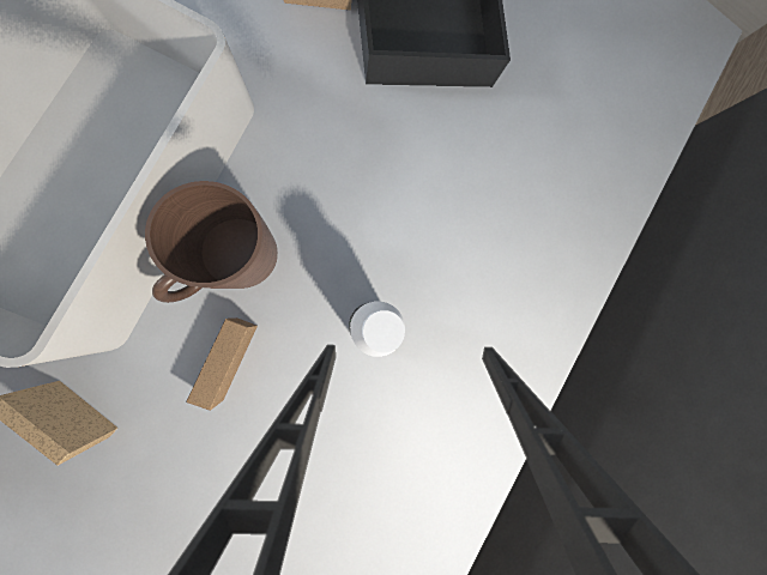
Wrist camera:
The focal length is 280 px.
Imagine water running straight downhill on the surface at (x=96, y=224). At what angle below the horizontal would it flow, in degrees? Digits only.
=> 0
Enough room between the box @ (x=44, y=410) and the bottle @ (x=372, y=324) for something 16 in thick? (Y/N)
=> N.
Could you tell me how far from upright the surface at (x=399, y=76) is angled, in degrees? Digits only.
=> 0
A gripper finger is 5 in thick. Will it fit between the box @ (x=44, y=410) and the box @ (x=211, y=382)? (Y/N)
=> N.
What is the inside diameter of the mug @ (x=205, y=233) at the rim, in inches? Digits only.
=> 3
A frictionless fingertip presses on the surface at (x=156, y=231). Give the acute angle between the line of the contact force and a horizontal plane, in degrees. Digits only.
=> 2
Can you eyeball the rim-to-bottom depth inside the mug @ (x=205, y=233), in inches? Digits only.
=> 3
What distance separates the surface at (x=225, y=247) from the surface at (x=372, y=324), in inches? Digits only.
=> 7
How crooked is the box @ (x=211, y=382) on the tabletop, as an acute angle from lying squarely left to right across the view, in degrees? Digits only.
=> 68
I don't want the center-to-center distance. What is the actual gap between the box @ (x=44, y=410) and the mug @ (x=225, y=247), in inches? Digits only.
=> 5
